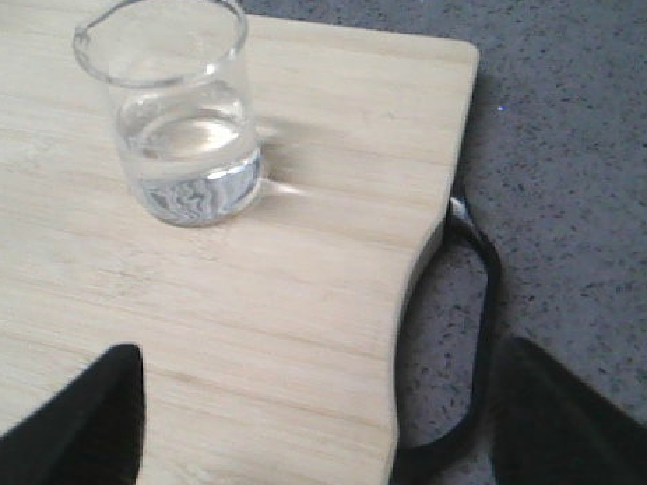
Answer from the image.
Give me the range from the camera to the black handle at x=486, y=337. I need it in cm.
19.7 centimetres

Does the black handle at x=486, y=337 lie on the left-hand or right-hand side of the gripper?
Right

